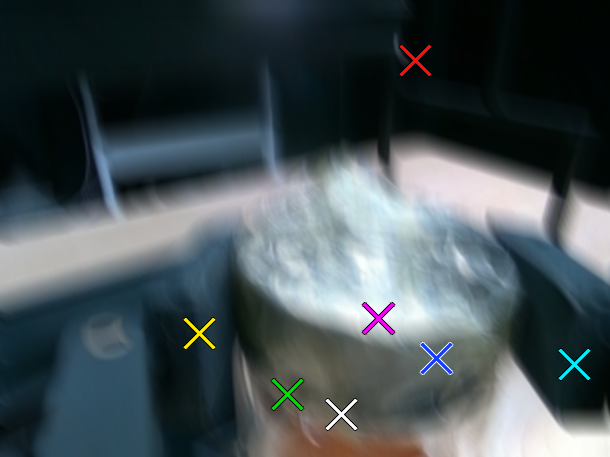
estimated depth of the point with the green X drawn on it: 73 millimeters
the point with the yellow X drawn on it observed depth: 70 millimeters
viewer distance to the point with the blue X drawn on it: 64 millimeters
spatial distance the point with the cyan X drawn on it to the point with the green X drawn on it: 48 millimeters
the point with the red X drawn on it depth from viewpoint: 1477 millimeters
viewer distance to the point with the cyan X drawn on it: 68 millimeters
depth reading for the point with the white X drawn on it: 68 millimeters
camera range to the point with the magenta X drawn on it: 65 millimeters
